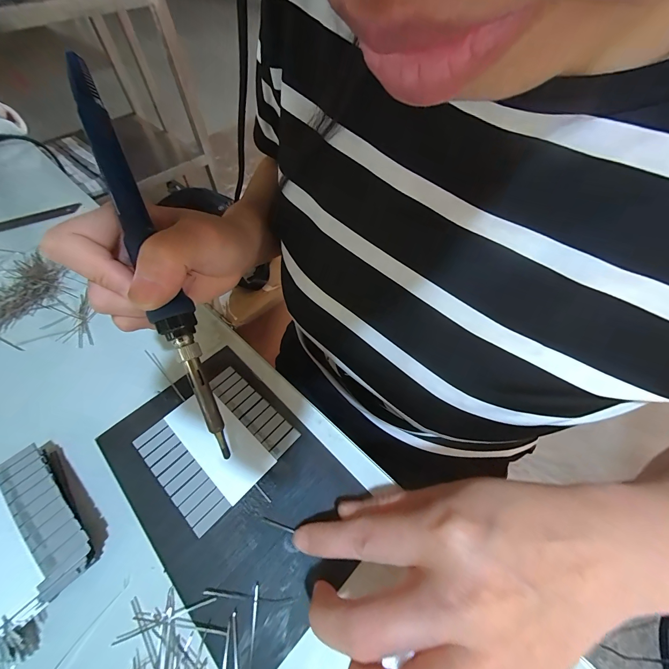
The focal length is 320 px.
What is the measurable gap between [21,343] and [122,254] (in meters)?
0.179

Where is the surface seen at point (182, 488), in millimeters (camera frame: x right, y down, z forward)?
(-93, 95, 193)

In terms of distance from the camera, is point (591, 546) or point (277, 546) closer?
point (591, 546)

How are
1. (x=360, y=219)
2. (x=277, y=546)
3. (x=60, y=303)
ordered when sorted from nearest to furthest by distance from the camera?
(x=277, y=546)
(x=360, y=219)
(x=60, y=303)

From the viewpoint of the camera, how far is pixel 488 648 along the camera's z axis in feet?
0.372

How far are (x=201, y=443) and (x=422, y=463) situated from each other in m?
0.275

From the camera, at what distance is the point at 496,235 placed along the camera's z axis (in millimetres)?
165

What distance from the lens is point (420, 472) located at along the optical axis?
0.377m

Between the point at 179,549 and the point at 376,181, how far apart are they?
0.243 meters

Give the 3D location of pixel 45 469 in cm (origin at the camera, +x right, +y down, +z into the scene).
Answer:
(-17.0, 7.9, 18.6)

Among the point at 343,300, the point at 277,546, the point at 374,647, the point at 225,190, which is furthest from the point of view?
the point at 225,190

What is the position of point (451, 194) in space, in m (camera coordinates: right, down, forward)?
(0.063, -0.076, 0.171)

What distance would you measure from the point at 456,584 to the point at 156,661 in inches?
5.86

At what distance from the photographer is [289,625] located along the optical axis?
157 mm

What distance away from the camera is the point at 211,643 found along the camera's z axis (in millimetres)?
155

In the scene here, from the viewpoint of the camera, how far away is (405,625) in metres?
0.117

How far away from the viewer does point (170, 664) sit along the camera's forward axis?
15.1cm

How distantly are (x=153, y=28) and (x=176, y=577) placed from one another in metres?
1.556

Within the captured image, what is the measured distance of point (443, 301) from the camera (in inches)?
7.44

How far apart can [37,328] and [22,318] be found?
21 mm

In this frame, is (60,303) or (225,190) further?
(225,190)

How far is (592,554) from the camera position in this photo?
0.135 metres
